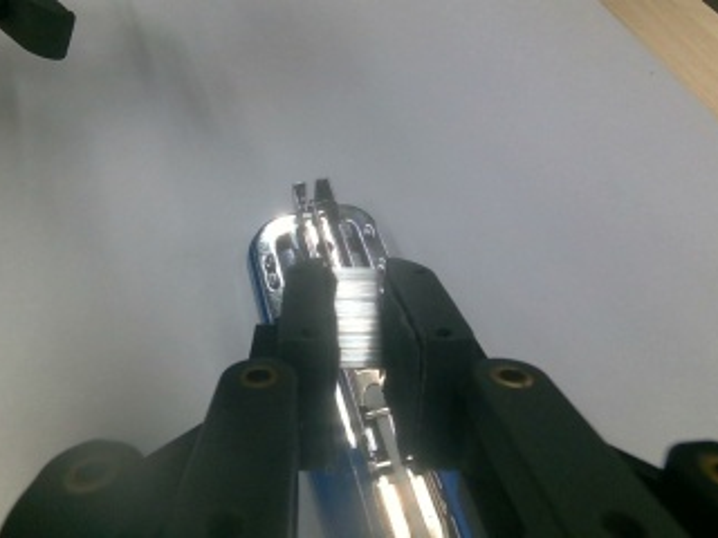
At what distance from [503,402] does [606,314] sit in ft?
0.557

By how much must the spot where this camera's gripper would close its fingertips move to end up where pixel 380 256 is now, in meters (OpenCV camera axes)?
(0.011, -0.011, 0.088)

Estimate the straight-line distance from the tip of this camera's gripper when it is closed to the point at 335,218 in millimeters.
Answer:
78

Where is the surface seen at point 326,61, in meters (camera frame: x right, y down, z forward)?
(-0.019, -0.122, 0.285)

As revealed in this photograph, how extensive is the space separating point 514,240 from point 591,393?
0.072 metres

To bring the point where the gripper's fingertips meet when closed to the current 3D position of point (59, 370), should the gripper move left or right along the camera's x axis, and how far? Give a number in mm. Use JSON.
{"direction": "left", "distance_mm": 115}

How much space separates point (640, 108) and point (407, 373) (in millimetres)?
266

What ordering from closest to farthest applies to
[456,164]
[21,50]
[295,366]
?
[295,366] < [456,164] < [21,50]

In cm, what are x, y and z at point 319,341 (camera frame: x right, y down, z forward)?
(-0.6, 1.2, 7.7)

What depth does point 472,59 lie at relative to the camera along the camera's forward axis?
0.294 metres

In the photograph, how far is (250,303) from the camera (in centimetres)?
20.2

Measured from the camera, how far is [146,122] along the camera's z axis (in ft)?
0.823

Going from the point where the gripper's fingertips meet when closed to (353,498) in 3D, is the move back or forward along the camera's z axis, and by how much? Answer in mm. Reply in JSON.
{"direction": "forward", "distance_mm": 40}

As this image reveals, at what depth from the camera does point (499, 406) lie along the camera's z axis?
0.064 metres

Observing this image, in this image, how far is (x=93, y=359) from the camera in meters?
0.184

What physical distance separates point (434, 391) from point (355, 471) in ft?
0.277

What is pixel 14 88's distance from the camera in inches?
10.14

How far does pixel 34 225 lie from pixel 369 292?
18.9 centimetres

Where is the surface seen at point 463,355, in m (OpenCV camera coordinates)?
(0.016, 0.013, 0.077)

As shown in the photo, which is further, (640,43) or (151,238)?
(640,43)

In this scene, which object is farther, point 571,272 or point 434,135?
point 434,135

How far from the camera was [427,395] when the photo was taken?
0.077m

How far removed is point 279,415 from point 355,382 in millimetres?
96

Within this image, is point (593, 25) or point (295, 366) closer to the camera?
point (295, 366)

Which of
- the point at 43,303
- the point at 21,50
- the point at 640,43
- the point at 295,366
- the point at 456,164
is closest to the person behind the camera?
the point at 295,366

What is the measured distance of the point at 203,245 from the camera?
0.706 ft

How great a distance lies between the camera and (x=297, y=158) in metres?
0.245
